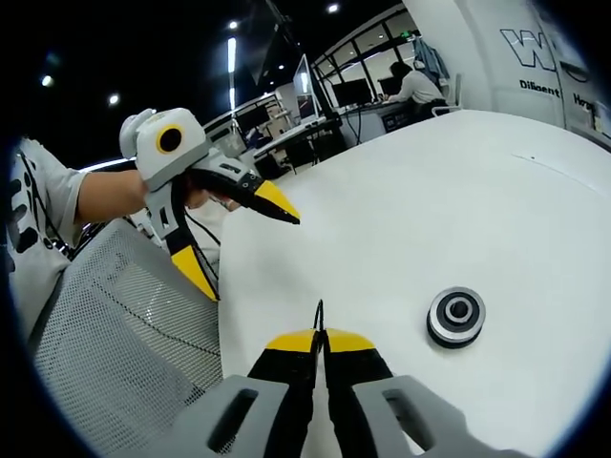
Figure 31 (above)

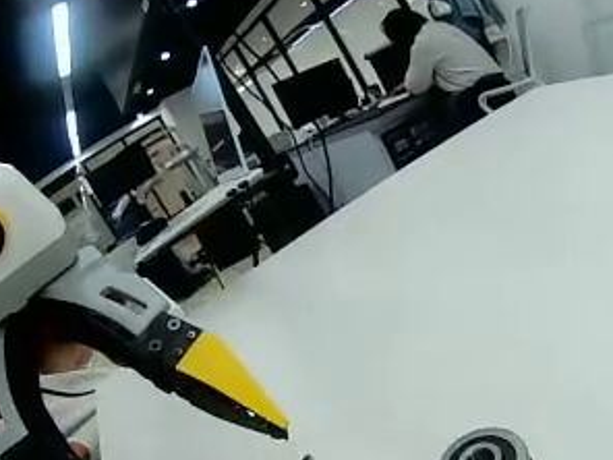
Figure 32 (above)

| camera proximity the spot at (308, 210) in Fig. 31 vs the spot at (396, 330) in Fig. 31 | the spot at (396, 330) in Fig. 31 |
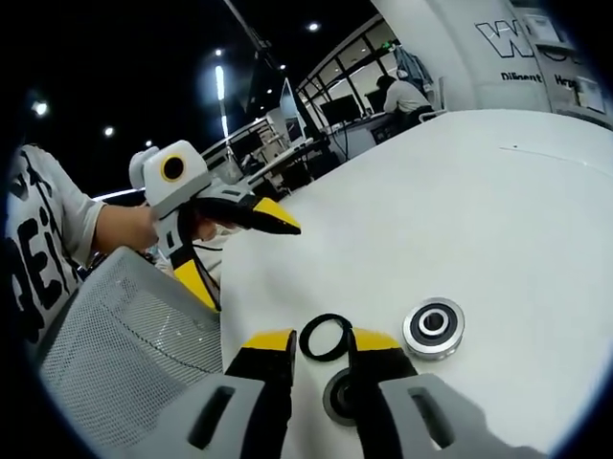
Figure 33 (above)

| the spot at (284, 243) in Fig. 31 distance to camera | 0.28 m |
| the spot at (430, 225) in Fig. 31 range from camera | 0.20 m |
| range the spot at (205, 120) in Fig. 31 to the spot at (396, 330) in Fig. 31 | 5.49 m |
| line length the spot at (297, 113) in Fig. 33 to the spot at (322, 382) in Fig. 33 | 0.73 m |
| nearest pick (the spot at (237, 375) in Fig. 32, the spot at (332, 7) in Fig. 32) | the spot at (237, 375) in Fig. 32 |
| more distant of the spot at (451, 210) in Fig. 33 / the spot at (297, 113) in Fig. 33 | the spot at (297, 113) in Fig. 33 |
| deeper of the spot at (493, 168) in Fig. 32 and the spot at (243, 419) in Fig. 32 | the spot at (493, 168) in Fig. 32 |
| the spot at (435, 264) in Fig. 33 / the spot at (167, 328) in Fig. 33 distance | 0.30 m |
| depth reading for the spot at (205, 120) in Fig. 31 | 3.90 m |
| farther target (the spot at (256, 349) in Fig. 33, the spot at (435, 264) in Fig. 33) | the spot at (435, 264) in Fig. 33 |
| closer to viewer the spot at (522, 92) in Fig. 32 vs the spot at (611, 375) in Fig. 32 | the spot at (611, 375) in Fig. 32 |
